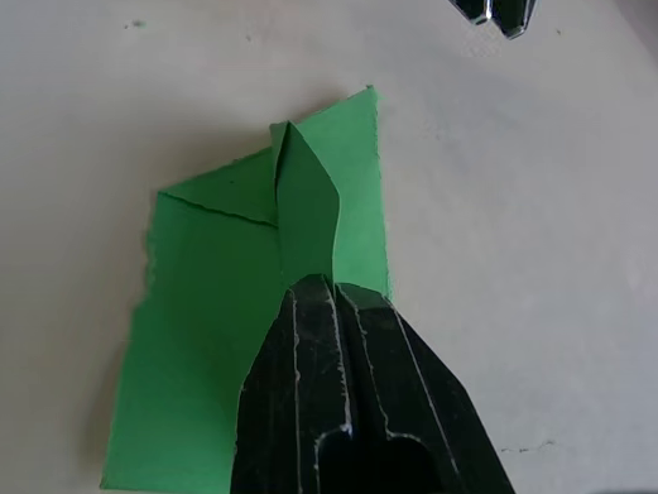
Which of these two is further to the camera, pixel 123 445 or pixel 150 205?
pixel 150 205

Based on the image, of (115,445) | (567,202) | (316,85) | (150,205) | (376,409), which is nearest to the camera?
(376,409)

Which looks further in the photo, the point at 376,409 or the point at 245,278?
the point at 245,278

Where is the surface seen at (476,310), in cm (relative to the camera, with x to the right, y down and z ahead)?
(4.8, 2.1, 16.6)

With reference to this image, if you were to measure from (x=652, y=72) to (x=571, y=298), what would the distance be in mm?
230

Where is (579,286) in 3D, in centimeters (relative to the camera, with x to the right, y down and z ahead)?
(9.6, 1.5, 19.6)

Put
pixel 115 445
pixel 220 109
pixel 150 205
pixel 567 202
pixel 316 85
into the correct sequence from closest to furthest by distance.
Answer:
pixel 115 445 < pixel 150 205 < pixel 220 109 < pixel 316 85 < pixel 567 202

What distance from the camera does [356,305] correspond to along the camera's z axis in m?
0.08

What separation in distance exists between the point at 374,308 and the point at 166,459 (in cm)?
5.8

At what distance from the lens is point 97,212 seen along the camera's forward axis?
0.12 meters

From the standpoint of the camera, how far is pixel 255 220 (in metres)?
0.14

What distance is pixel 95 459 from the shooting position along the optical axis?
0.313 feet

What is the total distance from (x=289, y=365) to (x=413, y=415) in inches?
0.66

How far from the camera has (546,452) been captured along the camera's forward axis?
14.7 centimetres

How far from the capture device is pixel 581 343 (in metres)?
0.18

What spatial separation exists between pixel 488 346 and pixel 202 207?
9.8cm

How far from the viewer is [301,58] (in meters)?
0.19

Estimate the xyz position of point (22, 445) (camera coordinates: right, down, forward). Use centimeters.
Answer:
(-5.8, 3.8, 9.1)

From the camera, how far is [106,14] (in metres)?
0.16

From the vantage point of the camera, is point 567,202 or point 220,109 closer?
point 220,109

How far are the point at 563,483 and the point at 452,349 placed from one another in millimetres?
47

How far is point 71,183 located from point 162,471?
2.92 inches

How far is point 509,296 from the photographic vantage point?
0.579 feet
